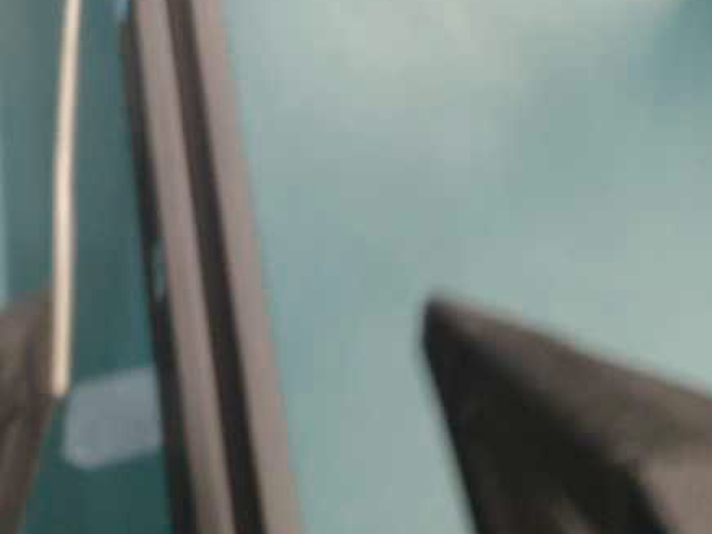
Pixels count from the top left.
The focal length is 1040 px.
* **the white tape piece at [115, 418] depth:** 8.8 inches.
